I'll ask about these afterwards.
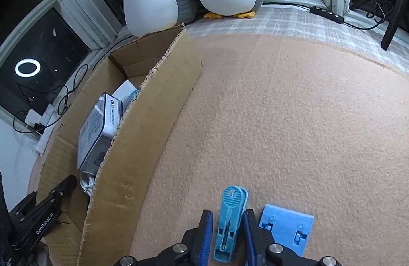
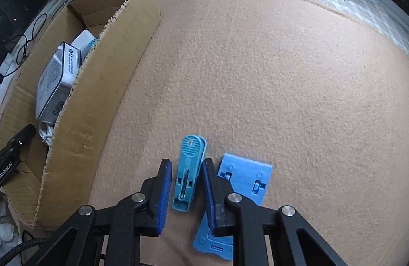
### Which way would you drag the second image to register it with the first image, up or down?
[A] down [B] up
A

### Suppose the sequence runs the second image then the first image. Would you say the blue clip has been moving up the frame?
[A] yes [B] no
B

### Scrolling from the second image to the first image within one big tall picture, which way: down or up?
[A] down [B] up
B

